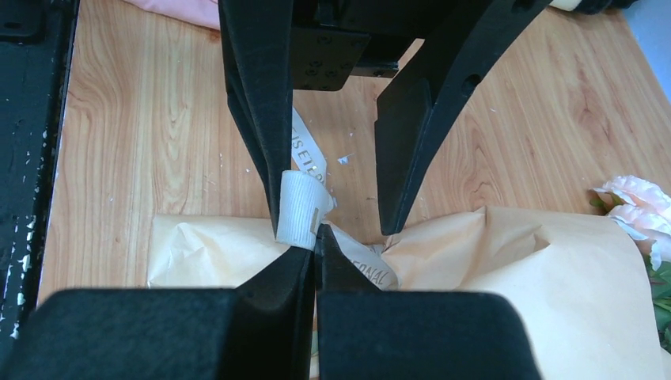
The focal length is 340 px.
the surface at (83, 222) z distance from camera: 24.4 centimeters.
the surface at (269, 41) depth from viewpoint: 10.5 centimeters.
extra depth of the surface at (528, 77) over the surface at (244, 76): 30.2 centimeters.
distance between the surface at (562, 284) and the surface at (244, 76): 20.3 centimeters.
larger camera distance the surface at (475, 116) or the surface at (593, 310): The surface at (475, 116).
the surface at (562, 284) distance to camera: 19.4 centimeters.
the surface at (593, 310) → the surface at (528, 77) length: 31.5 centimeters.
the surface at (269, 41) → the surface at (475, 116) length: 32.0 centimeters.
